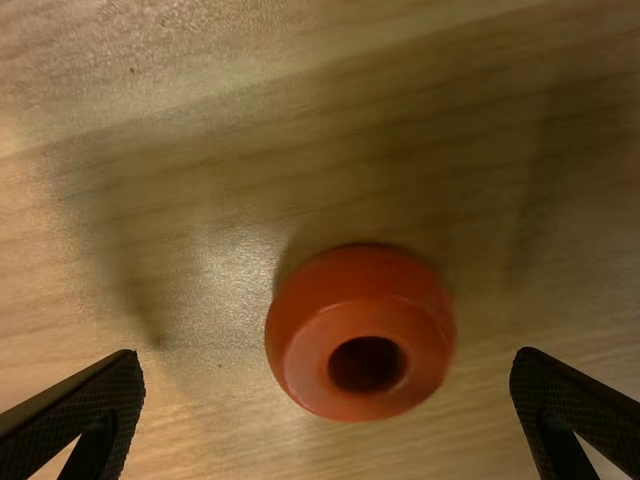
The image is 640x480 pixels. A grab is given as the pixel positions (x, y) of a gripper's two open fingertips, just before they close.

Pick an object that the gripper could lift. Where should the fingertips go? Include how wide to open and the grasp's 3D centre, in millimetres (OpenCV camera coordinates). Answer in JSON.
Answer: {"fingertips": [[224, 339], [487, 295]], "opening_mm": 65, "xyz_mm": [8, 20, 96]}

